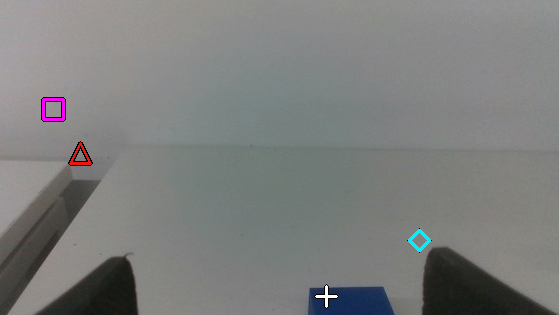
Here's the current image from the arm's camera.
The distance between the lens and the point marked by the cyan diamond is 18.0 in.
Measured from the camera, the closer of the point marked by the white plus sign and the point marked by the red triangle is the point marked by the white plus sign.
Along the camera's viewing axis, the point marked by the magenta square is 24.2 in out.
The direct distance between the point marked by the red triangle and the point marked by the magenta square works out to 2.7 in.
